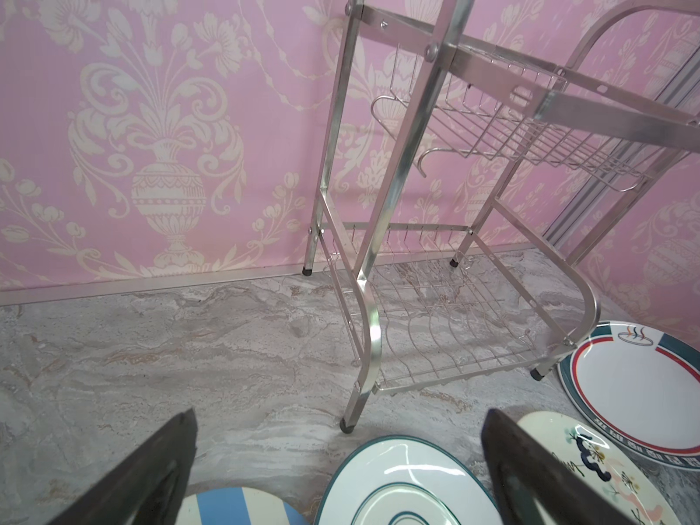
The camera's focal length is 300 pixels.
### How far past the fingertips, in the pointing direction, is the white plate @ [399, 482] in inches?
4.2

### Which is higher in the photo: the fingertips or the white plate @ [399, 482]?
the fingertips

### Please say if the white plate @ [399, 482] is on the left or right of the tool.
right

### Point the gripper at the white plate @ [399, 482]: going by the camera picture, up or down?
down

